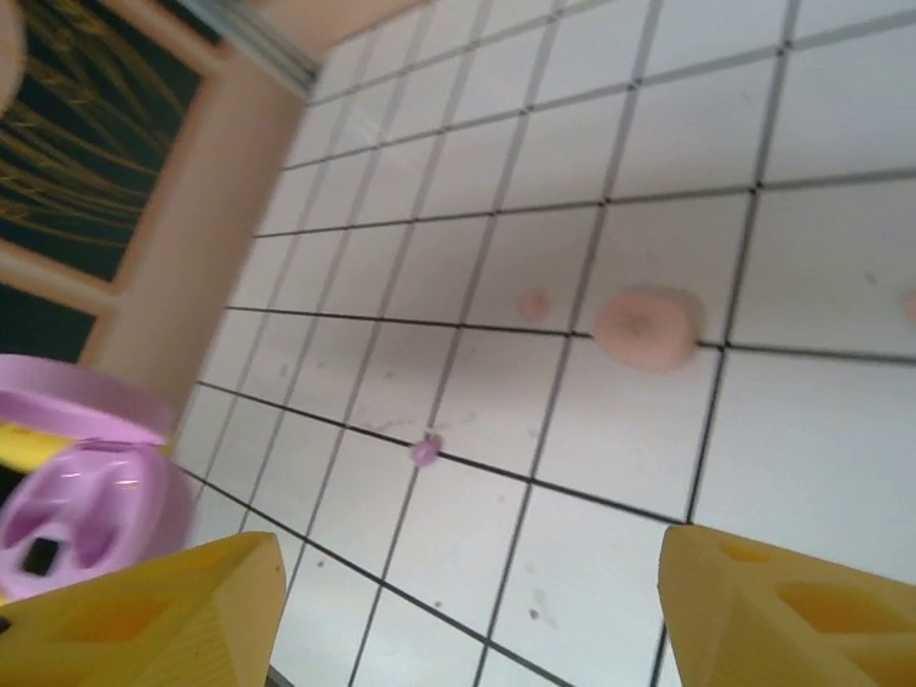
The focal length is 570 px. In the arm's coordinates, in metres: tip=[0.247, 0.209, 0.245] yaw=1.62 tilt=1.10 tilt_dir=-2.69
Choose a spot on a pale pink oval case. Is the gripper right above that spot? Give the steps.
Pale pink oval case: at (106, 507)
Spot straight below the gripper: (784, 616)
Gap right in the image ≈ -0.095 m
Gap up in the image ≈ 0.019 m
Image right, in the arm's axes = (cos(yaw), sin(yaw)) = (cos(1.62), sin(1.62)) = (-0.049, 0.999)
Image up, in the arm's axes = (-sin(yaw), cos(yaw)) = (-0.999, -0.049)
Move = gap right · image right + gap up · image up = -0.095 · (-0.049, 0.999) + 0.019 · (-0.999, -0.049) = (-0.014, -0.096) m
Goal = tip + move = (0.247, 0.209) + (-0.014, -0.096) = (0.233, 0.113) m
Distance to move = √((-0.014)² + (-0.096)²) = 0.097 m
Lined up (within 0.02 m)? 0.097 ≥ 0.02, so no
